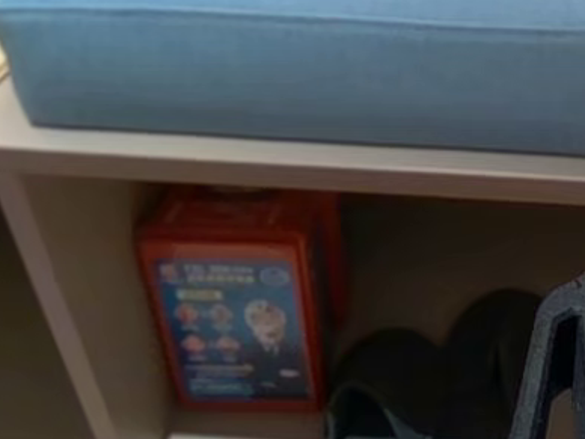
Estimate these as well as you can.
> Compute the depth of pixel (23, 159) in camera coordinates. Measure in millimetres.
679
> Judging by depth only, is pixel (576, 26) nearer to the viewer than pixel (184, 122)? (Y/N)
Y
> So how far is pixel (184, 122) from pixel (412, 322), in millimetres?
430
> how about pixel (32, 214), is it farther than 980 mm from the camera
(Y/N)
N
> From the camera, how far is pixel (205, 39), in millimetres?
619
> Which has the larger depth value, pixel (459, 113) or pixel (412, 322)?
pixel (412, 322)
